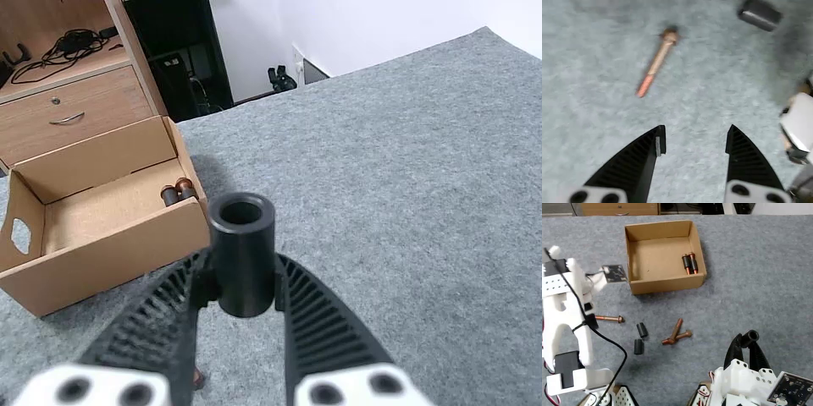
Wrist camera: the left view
Which is the more faraway one, pixel (409, 46) or the black sleeve near (242, 253)?
a) pixel (409, 46)
b) the black sleeve near (242, 253)
Answer:
a
At what distance from the camera does pixel (266, 179) appear?
a) 457 mm
b) 774 mm
Answer:
a
Is pixel (516, 29) more than 300 mm from where the picture was taken?
a) No
b) Yes
Answer:
b
